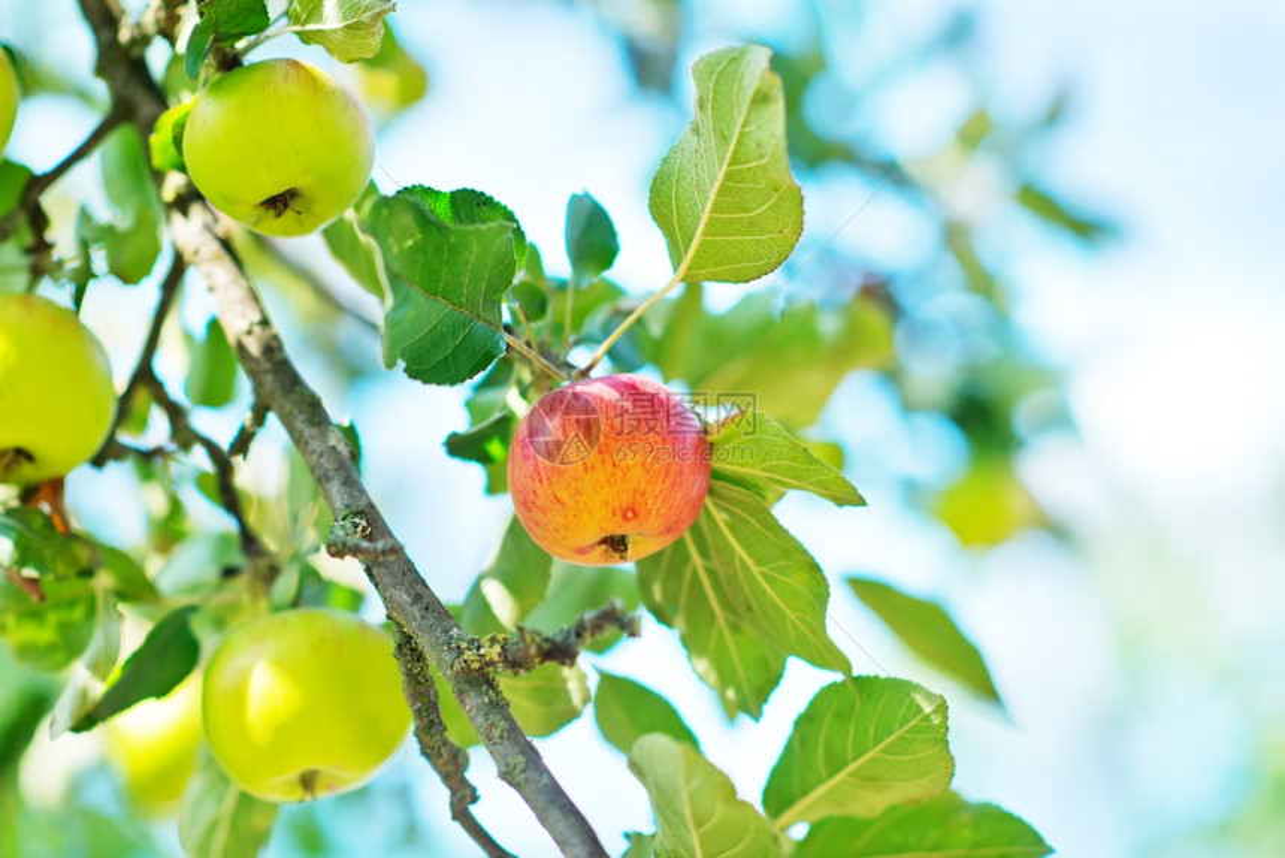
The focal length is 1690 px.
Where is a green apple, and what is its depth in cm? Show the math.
Pixel: (304, 704)
Edges: (205, 727), (399, 680)
Apparent size = sqrt((399 - 205)**2 + (727 - 680)**2) = 200 px
Actual size ~ 7.1 cm
Distance from the camera = focal length * actual size / apparent size = 1690 * 7.1 / 200 = 60.0 cm
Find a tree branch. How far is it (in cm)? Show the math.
Pixel: (541, 643)
Edges: (456, 664), (637, 619)
Apparent size = sqrt((637 - 456)**2 + (664 - 619)**2) = 187 px
Actual size ~ 5.1 cm
Distance from the camera = focal length * actual size / apparent size = 1690 * 5.1 / 187 = 46.1 cm
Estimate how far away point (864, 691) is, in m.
0.58
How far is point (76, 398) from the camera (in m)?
0.60
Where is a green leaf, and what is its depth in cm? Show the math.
Pixel: (731, 174)
Edges: (719, 278), (740, 48)
Apparent size = sqrt((740 - 719)**2 + (278 - 48)**2) = 231 px
Actual size ~ 7.1 cm
Distance from the camera = focal length * actual size / apparent size = 1690 * 7.1 / 231 = 51.9 cm
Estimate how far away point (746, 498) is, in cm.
58.5
